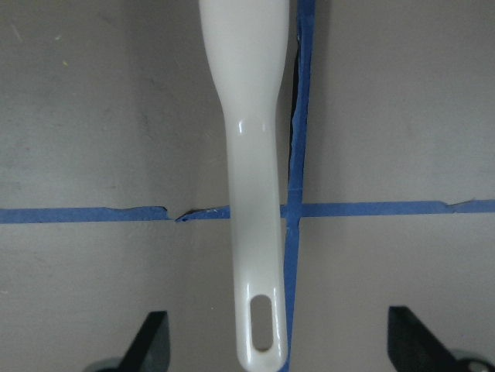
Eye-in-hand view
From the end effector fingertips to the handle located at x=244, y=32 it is 123 millimeters.
